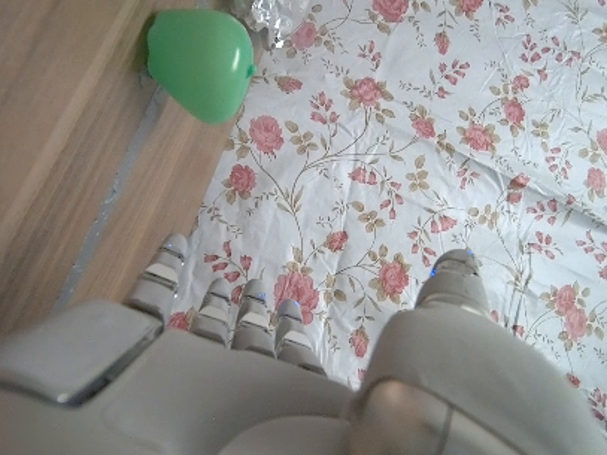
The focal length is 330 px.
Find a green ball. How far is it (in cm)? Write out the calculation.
Pixel: (200, 60)
Endpoints: (146, 66), (254, 66)
Span in pixels = 254 - 146 = 108 px
True span: about 7.7 cm
Distance from the camera = focal length * true span / span in pixels = 330 * 7.7 / 108 = 23.5 cm
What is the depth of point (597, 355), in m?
0.647
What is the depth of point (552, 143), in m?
0.692
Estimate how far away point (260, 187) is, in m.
0.581
